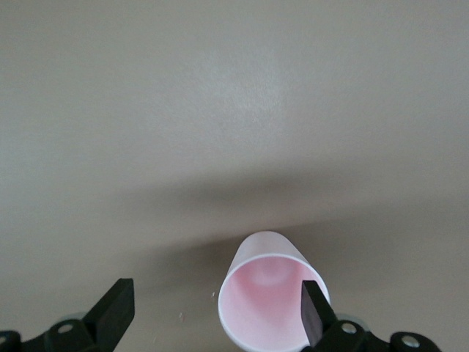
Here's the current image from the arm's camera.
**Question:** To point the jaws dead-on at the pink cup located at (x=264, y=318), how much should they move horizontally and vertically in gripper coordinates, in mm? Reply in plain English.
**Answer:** To center the pink cup located at (x=264, y=318) on the tool axis, the gripper moves 33 mm to the right and 58 mm down.

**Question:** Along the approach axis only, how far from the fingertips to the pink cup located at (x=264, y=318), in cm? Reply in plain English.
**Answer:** Along the gripper's pointing direction, the pink cup located at (x=264, y=318) lies ahead of the fingertips by 6.4 cm.

